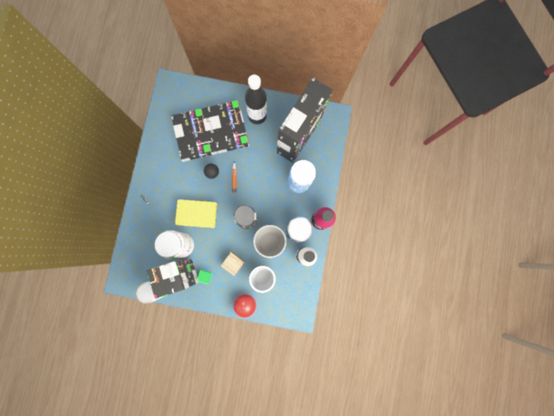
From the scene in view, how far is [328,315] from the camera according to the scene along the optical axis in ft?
6.127

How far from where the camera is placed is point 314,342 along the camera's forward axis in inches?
72.83

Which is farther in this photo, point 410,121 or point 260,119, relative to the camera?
point 410,121

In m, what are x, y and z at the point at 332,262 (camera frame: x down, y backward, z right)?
(0.285, -1.900, 0.294)

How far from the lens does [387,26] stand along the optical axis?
2063 millimetres

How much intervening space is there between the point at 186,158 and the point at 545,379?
2.095 m

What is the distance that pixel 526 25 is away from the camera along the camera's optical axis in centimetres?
208.3

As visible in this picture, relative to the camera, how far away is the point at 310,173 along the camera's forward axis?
960mm

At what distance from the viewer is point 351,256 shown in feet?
6.251

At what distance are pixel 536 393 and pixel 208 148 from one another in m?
2.047

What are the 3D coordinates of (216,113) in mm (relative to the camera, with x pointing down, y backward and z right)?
(-288, -1104, -184)

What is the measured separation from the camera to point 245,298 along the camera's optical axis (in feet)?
3.315

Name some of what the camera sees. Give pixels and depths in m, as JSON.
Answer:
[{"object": "box", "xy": [172, 277], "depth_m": 0.872}, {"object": "bottle", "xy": [255, 101], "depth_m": 0.970}, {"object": "can", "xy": [299, 230], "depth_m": 0.967}]

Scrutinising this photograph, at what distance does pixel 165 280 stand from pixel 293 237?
339 millimetres

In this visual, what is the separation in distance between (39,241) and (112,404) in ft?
3.305

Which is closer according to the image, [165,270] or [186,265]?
[165,270]

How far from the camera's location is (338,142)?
1.124 meters

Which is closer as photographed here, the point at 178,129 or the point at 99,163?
the point at 178,129
